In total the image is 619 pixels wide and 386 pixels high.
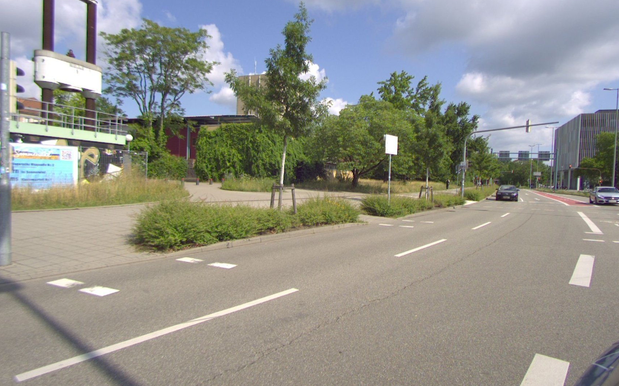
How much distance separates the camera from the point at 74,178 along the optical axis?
13.9 meters

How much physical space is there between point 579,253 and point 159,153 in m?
41.1

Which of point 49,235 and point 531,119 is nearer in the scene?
point 49,235

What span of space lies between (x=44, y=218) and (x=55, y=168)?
489 centimetres

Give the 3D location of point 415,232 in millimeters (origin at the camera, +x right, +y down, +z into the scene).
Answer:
(3117, 1116, 10536)

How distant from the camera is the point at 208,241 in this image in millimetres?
7669

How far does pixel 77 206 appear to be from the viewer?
11558 mm

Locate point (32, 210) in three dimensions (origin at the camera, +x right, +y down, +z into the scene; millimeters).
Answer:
(-7951, 486, 10481)

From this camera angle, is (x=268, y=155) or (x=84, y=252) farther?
(x=268, y=155)

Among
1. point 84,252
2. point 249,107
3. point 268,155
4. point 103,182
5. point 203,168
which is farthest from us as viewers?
point 203,168

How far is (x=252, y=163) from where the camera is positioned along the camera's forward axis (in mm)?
34544

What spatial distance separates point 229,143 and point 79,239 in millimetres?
29278

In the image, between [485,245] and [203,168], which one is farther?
[203,168]

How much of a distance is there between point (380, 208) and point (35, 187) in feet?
40.1

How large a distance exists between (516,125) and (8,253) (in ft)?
93.1

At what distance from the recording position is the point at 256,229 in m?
8.99

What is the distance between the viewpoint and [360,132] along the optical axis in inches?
1079

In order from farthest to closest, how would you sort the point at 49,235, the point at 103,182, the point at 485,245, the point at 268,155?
the point at 268,155 > the point at 103,182 > the point at 485,245 > the point at 49,235

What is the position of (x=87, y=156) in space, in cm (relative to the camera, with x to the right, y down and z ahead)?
(-955, -152, 1560)

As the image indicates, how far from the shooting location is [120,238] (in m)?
7.98

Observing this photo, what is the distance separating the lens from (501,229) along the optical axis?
11.6 meters

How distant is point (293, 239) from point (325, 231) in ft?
5.56

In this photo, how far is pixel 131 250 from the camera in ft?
23.0
